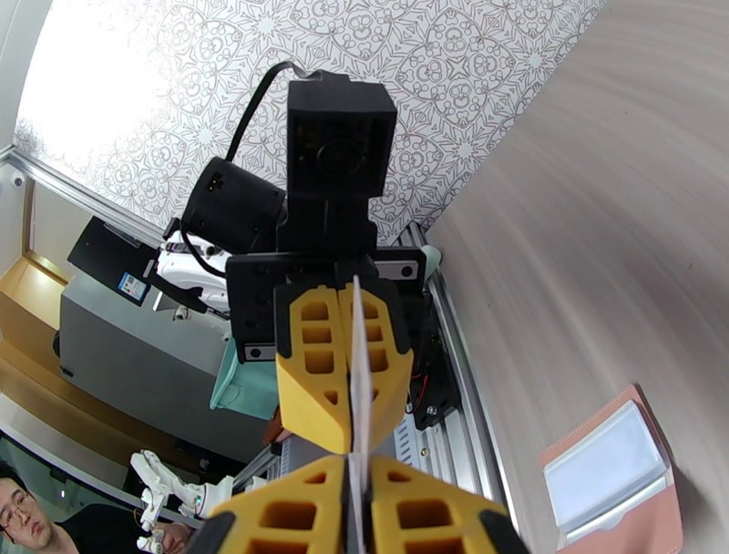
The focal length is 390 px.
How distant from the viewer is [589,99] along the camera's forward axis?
393 mm

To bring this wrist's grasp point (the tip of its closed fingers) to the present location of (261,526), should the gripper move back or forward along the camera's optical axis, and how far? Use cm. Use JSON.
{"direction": "back", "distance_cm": 2.8}

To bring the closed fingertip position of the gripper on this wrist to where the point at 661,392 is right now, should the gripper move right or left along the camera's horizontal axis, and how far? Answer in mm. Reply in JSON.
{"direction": "right", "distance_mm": 220}

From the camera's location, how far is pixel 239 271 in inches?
6.83

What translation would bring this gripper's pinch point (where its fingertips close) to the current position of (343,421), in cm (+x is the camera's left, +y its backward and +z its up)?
(0.9, -2.9, 0.4)

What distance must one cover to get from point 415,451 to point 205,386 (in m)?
1.644

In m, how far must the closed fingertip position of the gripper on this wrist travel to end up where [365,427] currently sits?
0.018

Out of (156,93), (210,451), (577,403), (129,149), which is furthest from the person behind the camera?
(210,451)

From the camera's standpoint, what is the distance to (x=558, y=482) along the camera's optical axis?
0.241m

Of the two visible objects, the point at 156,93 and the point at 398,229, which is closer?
the point at 156,93

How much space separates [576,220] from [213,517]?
1.356 feet

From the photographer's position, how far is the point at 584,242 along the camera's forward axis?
339mm

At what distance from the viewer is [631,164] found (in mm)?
306

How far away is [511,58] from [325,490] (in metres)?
0.702

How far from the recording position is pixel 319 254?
195 mm

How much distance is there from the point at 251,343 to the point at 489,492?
26.8cm

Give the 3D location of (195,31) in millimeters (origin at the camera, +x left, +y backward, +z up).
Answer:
(285, -491, 426)

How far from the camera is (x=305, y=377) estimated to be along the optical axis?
132mm

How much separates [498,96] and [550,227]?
13.26 inches

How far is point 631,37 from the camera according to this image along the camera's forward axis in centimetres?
33.4

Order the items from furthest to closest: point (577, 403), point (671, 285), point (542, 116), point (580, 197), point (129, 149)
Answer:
point (129, 149), point (542, 116), point (580, 197), point (577, 403), point (671, 285)

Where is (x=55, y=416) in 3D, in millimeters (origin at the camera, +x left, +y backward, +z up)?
(2212, -1883, -967)

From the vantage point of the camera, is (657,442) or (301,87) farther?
(657,442)

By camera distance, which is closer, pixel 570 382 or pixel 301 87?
pixel 301 87

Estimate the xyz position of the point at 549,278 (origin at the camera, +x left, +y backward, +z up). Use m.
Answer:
(-0.196, -0.368, 0.004)

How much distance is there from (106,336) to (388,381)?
1.972 m

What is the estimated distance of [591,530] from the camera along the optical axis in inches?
7.71
